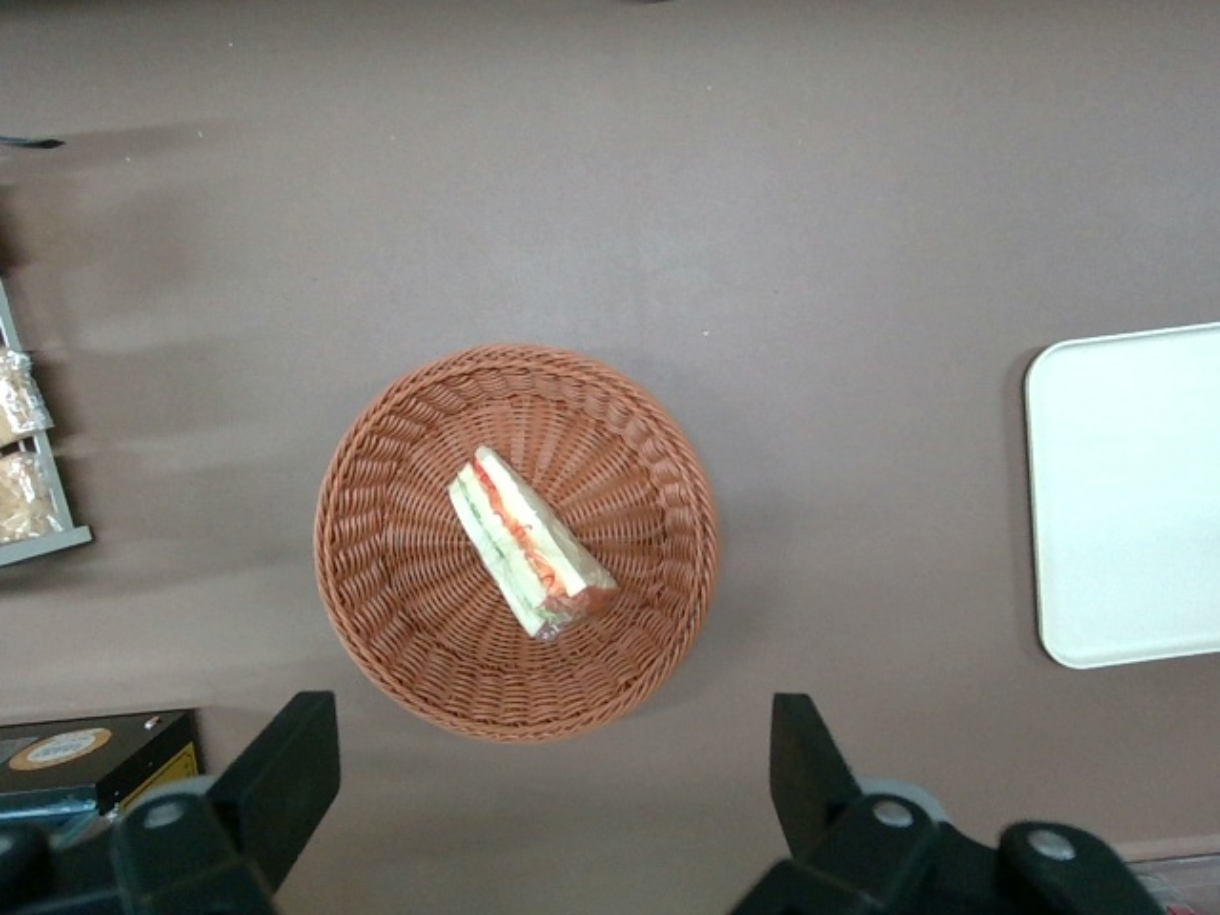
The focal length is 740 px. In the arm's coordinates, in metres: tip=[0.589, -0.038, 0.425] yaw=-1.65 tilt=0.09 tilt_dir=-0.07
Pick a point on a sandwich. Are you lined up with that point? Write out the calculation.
Sandwich: pixel (530, 542)
Going straight down, the gripper lands at: (597, 494)
Gap right in the image ≈ -0.042 m
Gap up in the image ≈ -0.021 m
Image right, in the arm's axes = (cos(yaw), sin(yaw)) = (cos(-1.65), sin(-1.65)) = (-0.079, -0.997)
Image up, in the arm's axes = (-sin(yaw), cos(yaw)) = (0.997, -0.079)
Move = gap right · image right + gap up · image up = -0.042 · (-0.079, -0.997) + (-0.021) · (0.997, -0.079) = (-0.018, 0.044) m
Goal = tip + move = (0.589, -0.038) + (-0.018, 0.044) = (0.571, 0.006) m
Length of the move = √((-0.018)² + 0.044²) = 0.048 m
Lined up (within 0.02 m)? 0.048 ≥ 0.02, so no
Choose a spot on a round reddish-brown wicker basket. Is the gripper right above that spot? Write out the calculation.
Round reddish-brown wicker basket: pixel (380, 572)
Going straight down, the gripper lands at: (597, 494)
Gap right in the image ≈ -0.170 m
Gap up in the image ≈ -0.060 m
Image right, in the arm's axes = (cos(yaw), sin(yaw)) = (cos(-1.65), sin(-1.65)) = (-0.079, -0.997)
Image up, in the arm's axes = (-sin(yaw), cos(yaw)) = (0.997, -0.079)
Move = gap right · image right + gap up · image up = -0.170 · (-0.079, -0.997) + (-0.060) · (0.997, -0.079) = (-0.046, 0.174) m
Goal = tip + move = (0.589, -0.038) + (-0.046, 0.174) = (0.543, 0.136) m
Length of the move = √((-0.046)² + 0.174²) = 0.180 m
Lined up (within 0.02 m)? 0.180 ≥ 0.02, so no
